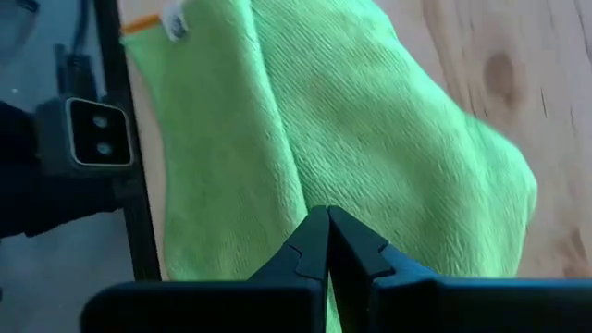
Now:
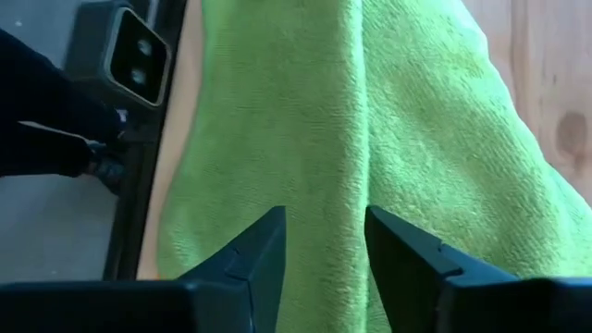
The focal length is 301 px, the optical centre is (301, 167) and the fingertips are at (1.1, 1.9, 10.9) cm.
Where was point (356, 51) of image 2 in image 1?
[261, 80]
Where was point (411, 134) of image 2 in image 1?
[331, 136]
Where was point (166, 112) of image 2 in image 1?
[142, 163]
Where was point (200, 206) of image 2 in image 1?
[189, 238]
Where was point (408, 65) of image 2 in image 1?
[313, 75]
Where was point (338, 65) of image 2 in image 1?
[249, 99]
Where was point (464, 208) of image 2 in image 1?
[391, 190]
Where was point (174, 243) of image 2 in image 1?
[177, 275]
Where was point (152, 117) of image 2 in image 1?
[132, 173]
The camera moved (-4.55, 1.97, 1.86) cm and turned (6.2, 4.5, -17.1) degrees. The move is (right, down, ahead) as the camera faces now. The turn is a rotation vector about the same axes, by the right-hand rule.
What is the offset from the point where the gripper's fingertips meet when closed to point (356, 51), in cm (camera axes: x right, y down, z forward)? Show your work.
Same point in image 1: (261, 80)
Lens distortion: small
With the camera's turn undone = (261, 80) rotated by (-6.2, -4.5, 17.1) degrees = (261, 102)
Shift in x = 261 − 356 = -95 px
Pixels from centre = 261 − 301 = -40 px
Depth = (focal length × move right − pixels from centre × move ahead) / shift = (301 × (-4.55) − (-40) × 1.86) / (-95) = (-1369.55 − (-74.4)) / (-95) = -1295.15 / (-95) = 13.6 cm
Right of the camera = (x − centre x) × depth / focal length = (356 − 301) × 13.6 / 301 = 2.5 cm
Down from the camera = (y − centre y) × depth / focal length = (51 − 167) × 13.6 / 301 = -5.2 cm
From the fingertips = (right, down, depth) − fingertips = (2.5, -5.2, 13.6) − (1.1, 1.9, 10.9) = (1.4, -7.1, 2.7) cm
Is that point where the fingertips would close? no
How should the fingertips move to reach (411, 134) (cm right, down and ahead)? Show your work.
Same point in image 1: (331, 136)
Lens distortion: small
With the camera's turn undone = (331, 136) rotated by (-6.2, -4.5, 17.1) degrees = (310, 175)
Shift in x = 310 − 411 = -101 px
Pixels from centre = 310 − 301 = 9 px
Depth = (focal length × move right − pixels from centre × move ahead) / shift = (301 × (-4.55) − 9 × 1.86) / (-101) = (-1369.55 − 16.74) / (-101) = -1386.29 / (-101) = 13.7 cm
Right of the camera = (x − centre x) × depth / focal length = (411 − 301) × 13.7 / 301 = 5.0 cm
Down from the camera = (y − centre y) × depth / focal length = (134 − 167) × 13.7 / 301 = -1.5 cm
From the fingertips = (right, down, depth) − fingertips = (5.0, -1.5, 13.7) − (1.1, 1.9, 10.9) = (3.9, -3.4, 2.8) cm
Is that point where the fingertips would close? no
